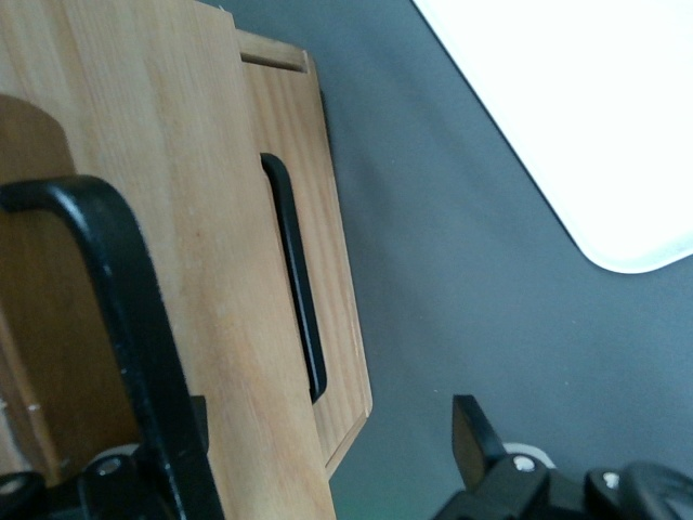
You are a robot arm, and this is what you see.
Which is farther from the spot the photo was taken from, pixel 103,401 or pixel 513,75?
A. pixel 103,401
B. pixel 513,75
B
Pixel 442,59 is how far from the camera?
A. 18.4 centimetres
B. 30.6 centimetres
B
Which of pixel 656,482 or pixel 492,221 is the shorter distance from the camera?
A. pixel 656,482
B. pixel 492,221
A
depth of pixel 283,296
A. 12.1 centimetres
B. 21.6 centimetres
B
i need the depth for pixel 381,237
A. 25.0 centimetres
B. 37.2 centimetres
B
